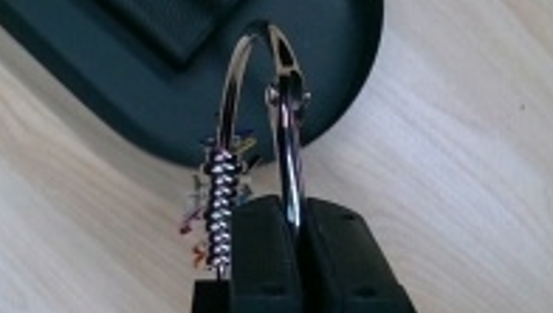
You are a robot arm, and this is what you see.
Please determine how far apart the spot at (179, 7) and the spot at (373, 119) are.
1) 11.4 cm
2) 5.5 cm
1
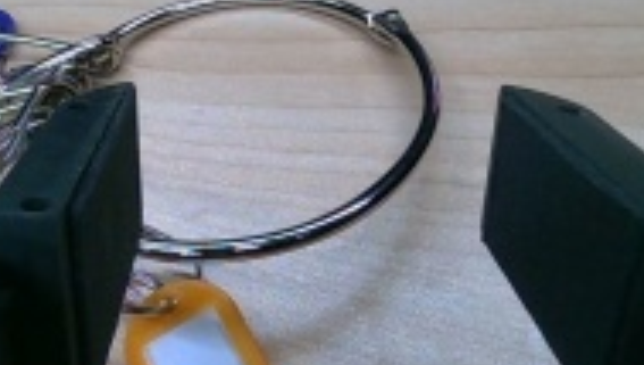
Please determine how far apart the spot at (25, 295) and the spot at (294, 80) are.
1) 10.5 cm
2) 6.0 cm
1
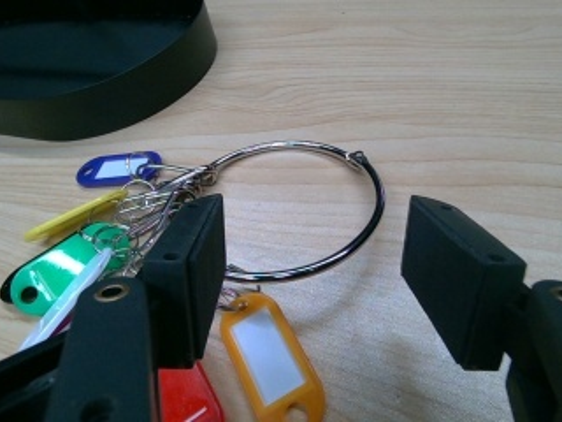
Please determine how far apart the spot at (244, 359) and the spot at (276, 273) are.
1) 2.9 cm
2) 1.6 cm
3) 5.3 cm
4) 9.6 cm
1
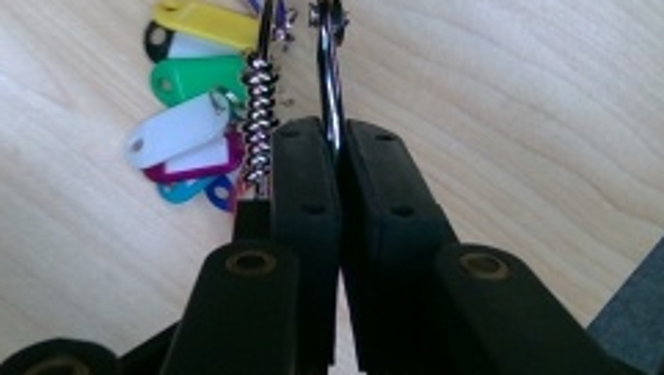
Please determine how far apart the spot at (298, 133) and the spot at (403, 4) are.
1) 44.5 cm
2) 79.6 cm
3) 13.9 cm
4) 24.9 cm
3
